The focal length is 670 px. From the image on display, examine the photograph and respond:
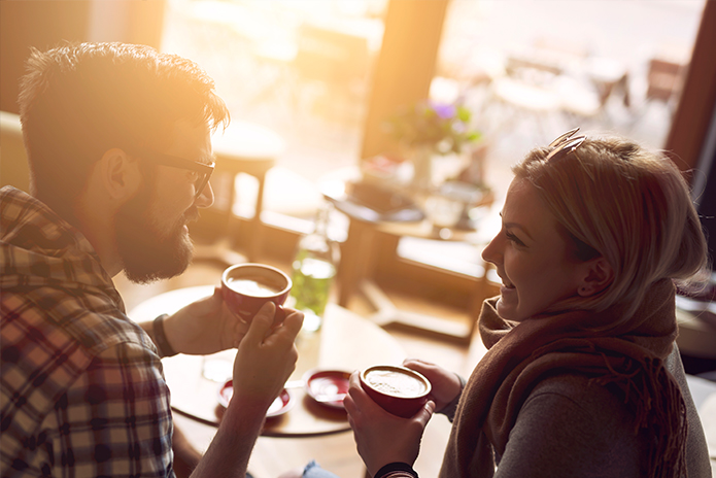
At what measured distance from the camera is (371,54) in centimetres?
334

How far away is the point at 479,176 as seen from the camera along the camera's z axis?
115 inches

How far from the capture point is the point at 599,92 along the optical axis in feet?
10.8

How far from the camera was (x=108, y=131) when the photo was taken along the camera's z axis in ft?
3.34

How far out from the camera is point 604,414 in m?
0.88

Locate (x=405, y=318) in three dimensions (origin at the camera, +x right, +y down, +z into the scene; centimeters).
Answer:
(23, 39, 323)

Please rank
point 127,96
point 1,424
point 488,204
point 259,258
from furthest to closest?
1. point 259,258
2. point 488,204
3. point 127,96
4. point 1,424

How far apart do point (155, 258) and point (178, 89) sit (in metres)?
0.30

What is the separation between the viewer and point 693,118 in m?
3.10

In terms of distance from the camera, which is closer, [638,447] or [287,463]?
[638,447]

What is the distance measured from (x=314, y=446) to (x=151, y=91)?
158 cm

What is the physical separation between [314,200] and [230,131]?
708mm

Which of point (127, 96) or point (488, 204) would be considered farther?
point (488, 204)

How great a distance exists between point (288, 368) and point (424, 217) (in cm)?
170

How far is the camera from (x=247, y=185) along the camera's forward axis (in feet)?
12.3

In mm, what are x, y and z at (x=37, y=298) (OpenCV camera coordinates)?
(-426, 79, 885)

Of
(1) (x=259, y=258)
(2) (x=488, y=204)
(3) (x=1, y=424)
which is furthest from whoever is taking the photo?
(1) (x=259, y=258)

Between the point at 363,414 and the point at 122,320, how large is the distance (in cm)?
40

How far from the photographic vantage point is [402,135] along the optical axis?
2.85m

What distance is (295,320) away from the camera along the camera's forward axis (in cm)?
110

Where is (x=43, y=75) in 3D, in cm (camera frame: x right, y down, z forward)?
(-47, -25, 101)

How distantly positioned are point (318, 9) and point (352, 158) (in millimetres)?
759
